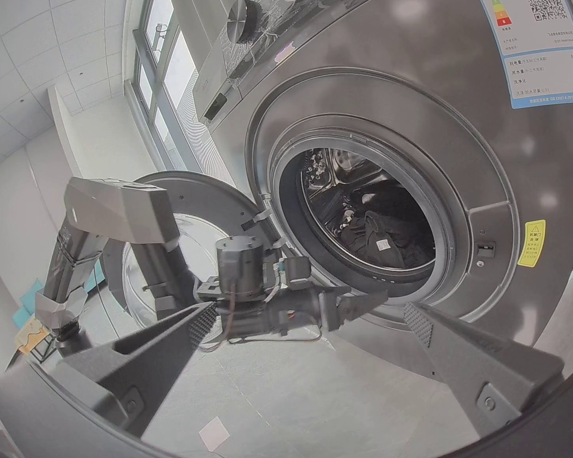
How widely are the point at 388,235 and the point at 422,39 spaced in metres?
0.365

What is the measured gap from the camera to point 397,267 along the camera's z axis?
1.296ft

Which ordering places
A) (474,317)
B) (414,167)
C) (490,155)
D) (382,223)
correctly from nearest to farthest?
(490,155), (414,167), (474,317), (382,223)

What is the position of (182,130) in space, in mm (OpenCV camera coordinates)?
(-1349, -1198, 2272)

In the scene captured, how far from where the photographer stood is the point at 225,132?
378 millimetres

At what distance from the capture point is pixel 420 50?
94mm

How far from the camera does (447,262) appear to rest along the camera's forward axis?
0.635 ft

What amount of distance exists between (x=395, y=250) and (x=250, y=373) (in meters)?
0.653

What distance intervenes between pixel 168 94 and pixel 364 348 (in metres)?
3.033

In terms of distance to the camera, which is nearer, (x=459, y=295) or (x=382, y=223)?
(x=459, y=295)

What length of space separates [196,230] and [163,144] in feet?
12.186

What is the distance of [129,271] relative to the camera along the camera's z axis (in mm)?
412

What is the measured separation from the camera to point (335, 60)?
147mm

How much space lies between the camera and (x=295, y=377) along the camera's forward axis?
587 mm

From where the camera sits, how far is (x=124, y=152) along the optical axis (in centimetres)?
284.6

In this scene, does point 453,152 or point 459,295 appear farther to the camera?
point 459,295

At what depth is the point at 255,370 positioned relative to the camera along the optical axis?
668 millimetres

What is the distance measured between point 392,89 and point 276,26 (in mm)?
141

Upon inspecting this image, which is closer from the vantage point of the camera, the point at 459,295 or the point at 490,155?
the point at 490,155

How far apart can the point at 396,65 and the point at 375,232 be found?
0.354 metres

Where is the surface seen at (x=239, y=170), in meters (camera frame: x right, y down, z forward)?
(-0.104, -0.126, 0.434)

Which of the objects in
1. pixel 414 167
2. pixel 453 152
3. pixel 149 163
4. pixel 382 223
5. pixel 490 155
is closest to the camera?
pixel 490 155

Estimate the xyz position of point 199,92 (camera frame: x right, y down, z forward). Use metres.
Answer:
(-0.193, -0.283, 0.361)
